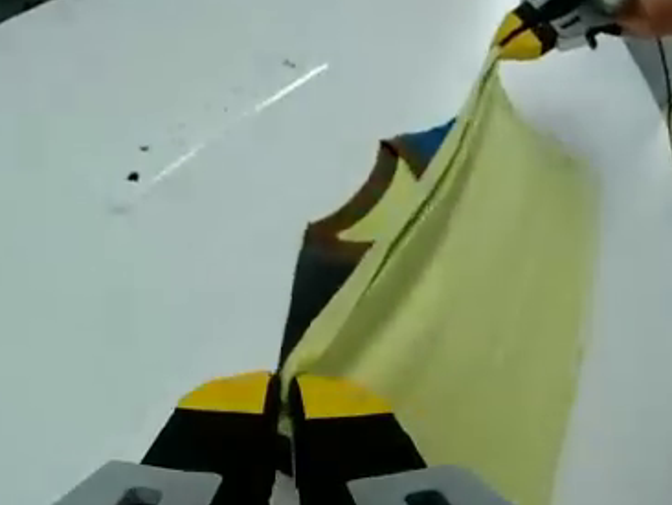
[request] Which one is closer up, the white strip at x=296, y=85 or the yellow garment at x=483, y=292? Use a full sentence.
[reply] In this photo, of the white strip at x=296, y=85 and the yellow garment at x=483, y=292, the one closer to the camera is the yellow garment.
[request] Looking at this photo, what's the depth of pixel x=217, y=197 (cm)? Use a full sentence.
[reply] Pixel x=217, y=197 appears at a camera distance of 27.0 cm.
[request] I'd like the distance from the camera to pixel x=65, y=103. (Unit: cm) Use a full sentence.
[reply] The depth of pixel x=65, y=103 is 30.8 cm.
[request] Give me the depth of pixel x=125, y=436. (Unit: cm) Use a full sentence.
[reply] The distance from the camera to pixel x=125, y=436 is 16.7 cm.
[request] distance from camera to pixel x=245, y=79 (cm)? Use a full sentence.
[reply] Pixel x=245, y=79 has a depth from the camera of 36.8 cm.
